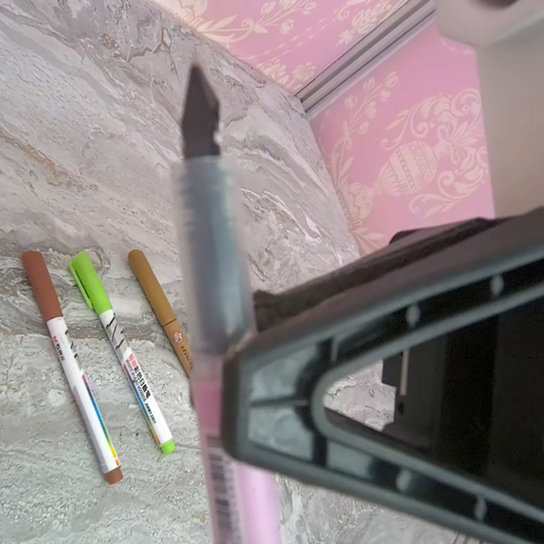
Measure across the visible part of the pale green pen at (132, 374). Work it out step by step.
Physical size ≈ 13.9 cm
Edges: (76, 256), (169, 453)
Apparent size = √((169 − 76)² + (453 − 256)²) = 218 px
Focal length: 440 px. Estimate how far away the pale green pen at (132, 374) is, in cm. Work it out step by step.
Distance = focal length × physical size / apparent size = 440 × 13.9 / 218 = 28.1 cm
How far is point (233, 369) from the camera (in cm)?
6.2
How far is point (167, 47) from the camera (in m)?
0.500
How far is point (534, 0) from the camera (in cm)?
9.1
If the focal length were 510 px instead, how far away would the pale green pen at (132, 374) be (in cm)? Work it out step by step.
Distance = focal length × physical size / apparent size = 510 × 13.9 / 218 = 32.5 cm
